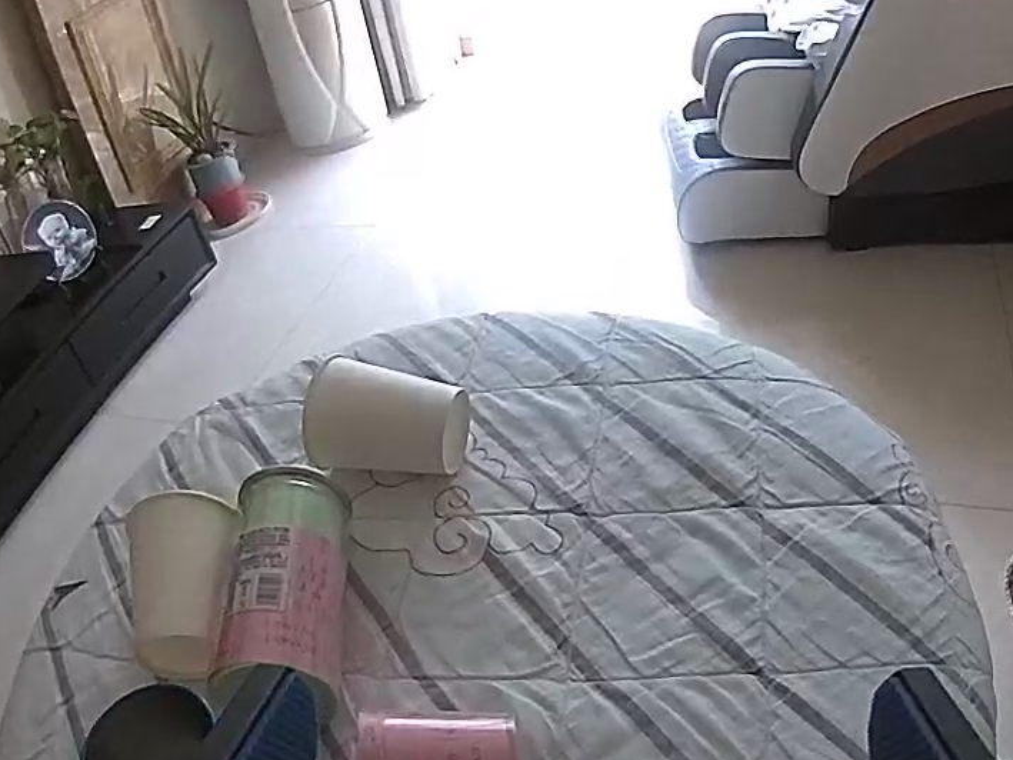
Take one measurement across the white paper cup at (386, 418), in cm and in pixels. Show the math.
Actual span ~ 5.9 cm
Endpoints: (382, 470), (391, 371)
Span in the image = sqrt((391 - 382)**2 + (470 - 371)**2) = 99 px
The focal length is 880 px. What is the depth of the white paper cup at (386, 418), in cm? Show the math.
Depth = focal length * actual span / span in the image = 880 * 5.9 / 99 = 52.4 cm
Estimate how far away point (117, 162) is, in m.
2.126
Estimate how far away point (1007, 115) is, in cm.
161.1
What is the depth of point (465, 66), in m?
3.090
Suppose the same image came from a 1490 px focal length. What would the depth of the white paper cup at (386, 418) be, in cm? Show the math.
Depth = focal length * actual span / span in the image = 1490 * 5.9 / 99 = 88.8 cm
